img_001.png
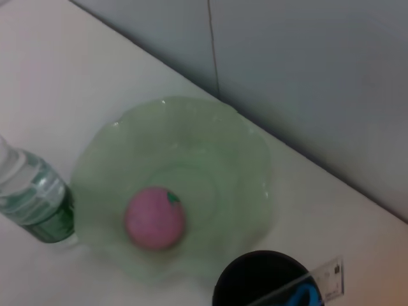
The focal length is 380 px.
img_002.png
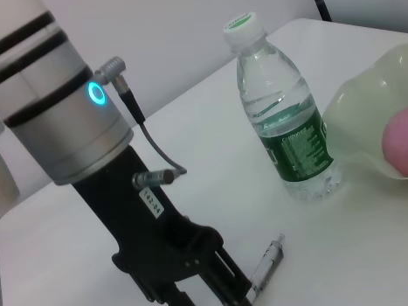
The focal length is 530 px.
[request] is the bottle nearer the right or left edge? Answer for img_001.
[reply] left
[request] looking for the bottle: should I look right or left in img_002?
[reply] right
